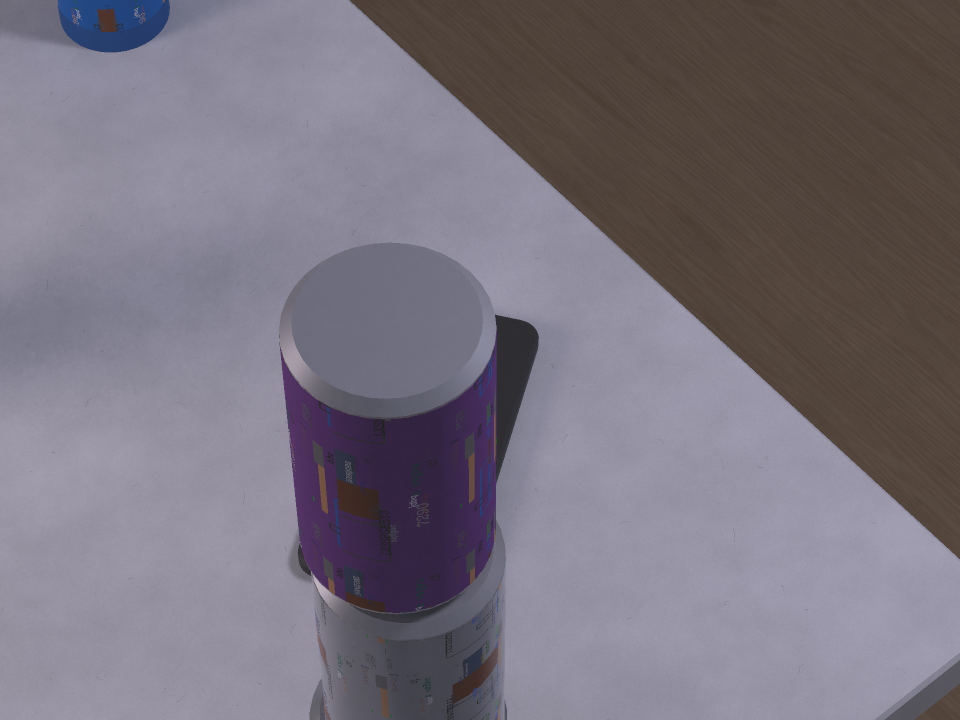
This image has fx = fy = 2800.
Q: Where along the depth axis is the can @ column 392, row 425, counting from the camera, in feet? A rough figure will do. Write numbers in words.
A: three feet
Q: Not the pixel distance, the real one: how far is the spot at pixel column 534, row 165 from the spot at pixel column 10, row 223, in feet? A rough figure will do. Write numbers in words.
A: four feet
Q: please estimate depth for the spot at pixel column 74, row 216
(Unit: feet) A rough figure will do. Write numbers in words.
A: four feet
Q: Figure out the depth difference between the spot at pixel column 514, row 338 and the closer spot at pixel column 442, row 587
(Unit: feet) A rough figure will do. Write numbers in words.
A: one foot
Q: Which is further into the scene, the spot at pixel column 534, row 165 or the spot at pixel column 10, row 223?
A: the spot at pixel column 534, row 165
